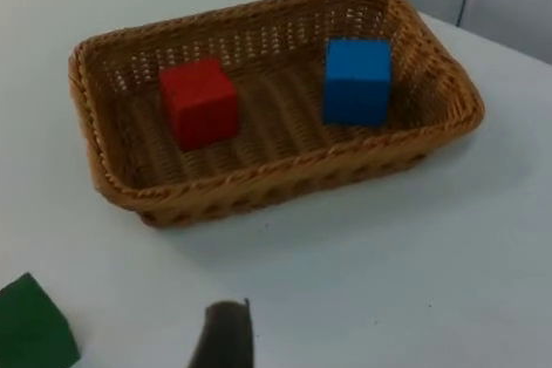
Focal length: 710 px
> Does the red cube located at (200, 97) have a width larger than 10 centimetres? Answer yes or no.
no
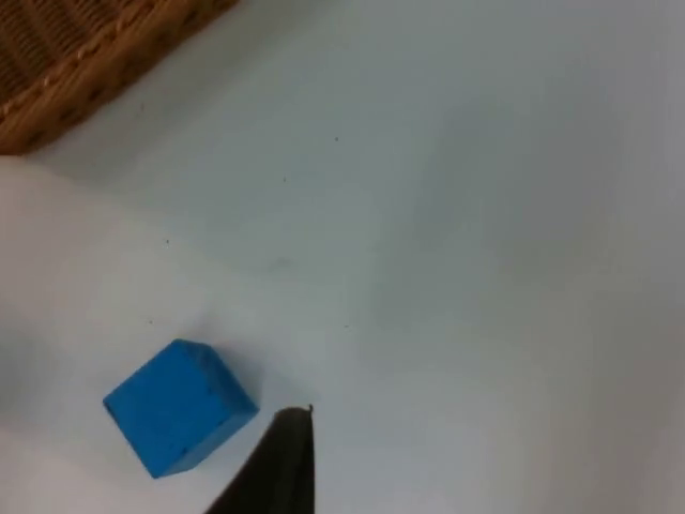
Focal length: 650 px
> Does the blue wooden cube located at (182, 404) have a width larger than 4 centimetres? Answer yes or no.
yes
